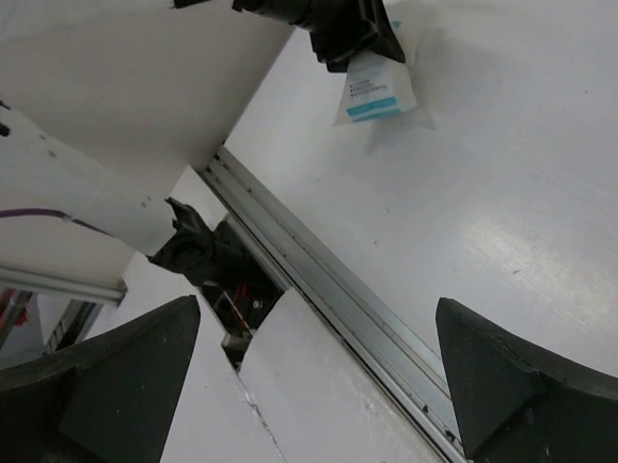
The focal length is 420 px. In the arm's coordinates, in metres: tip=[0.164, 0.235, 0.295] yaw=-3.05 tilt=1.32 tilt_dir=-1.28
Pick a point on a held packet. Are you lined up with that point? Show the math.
Held packet: at (375, 90)
Going straight down, the gripper lands at: (531, 372)
Offset right in the image: about -0.107 m
Offset up in the image: about 0.325 m
Image right, in the arm's axes = (cos(yaw), sin(yaw)) = (cos(-3.05), sin(-3.05)) = (-0.996, -0.091)
Image up, in the arm's axes = (-sin(yaw), cos(yaw)) = (0.091, -0.996)
Move = offset right * image right + offset up * image up = -0.107 * (-0.996, -0.091) + 0.325 * (0.091, -0.996) = (0.136, -0.314) m
New position = tip + move = (0.164, 0.235) + (0.136, -0.314) = (0.300, -0.079) m
Distance to move = sqrt(0.136^2 + (-0.314)^2) = 0.342 m
Lined up (within 0.02 m)? 0.342 >= 0.02, so no
